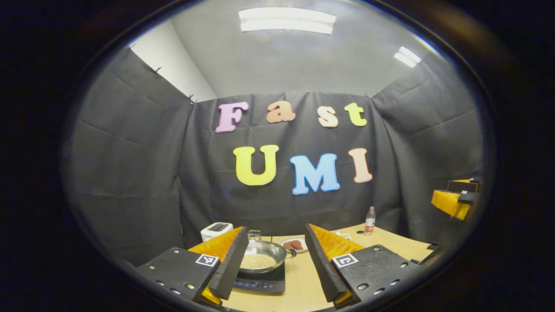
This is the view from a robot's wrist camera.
Operator: How far is pixel <317, 79> to the bottle seen at <369, 220>? Use cm. Digits only.
Robot: 265.0
Operator: need distance the toaster seen at <215, 231> to pixel <322, 167>
Use cm. Digits only.
Robot: 90.0
Operator: Taking 90 centimeters as the threshold, is pixel <271, 63> beyond it from the camera?
Robot: yes
Operator: what is distance of the bottle seen at <369, 220> to the camera
Use cm. Digits only.
Robot: 66.6
Operator: Estimate how far from the lens the toaster seen at <215, 231> is. Use cm. Digits only.
Robot: 61.4
Operator: Is the distance from the camera to pixel <246, 56> greater than the distance to pixel <317, 79>?
Robot: no
